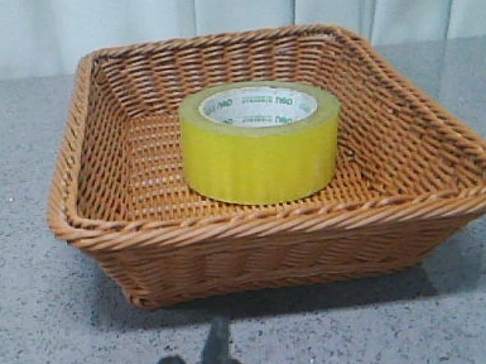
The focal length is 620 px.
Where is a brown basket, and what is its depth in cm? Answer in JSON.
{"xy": [181, 257], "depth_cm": 30.8}
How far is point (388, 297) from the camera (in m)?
0.345
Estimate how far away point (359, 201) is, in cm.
30.0
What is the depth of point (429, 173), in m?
0.379
